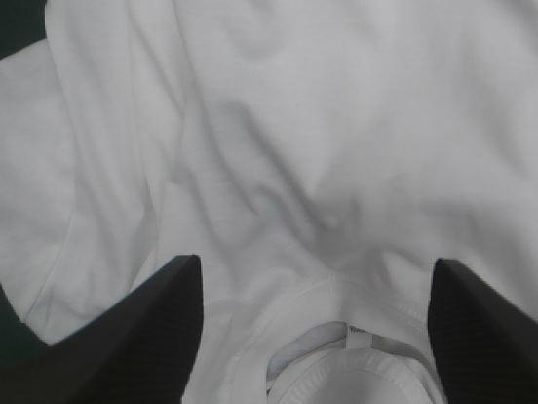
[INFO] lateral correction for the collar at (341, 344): right
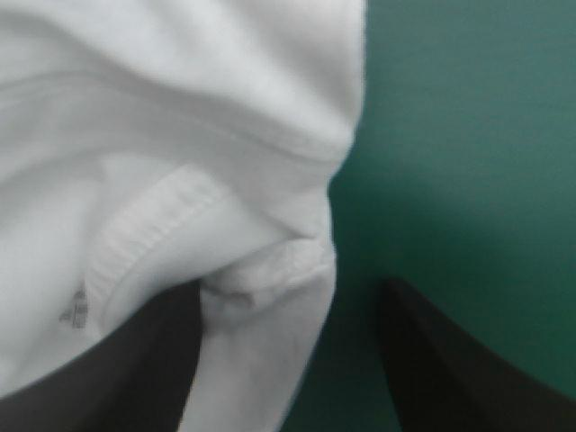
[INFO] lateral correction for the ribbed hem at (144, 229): left
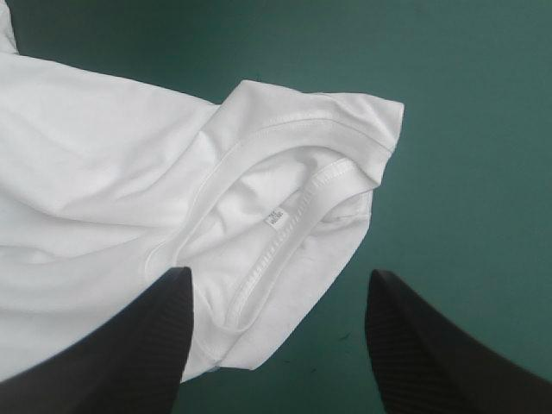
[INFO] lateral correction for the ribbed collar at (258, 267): left
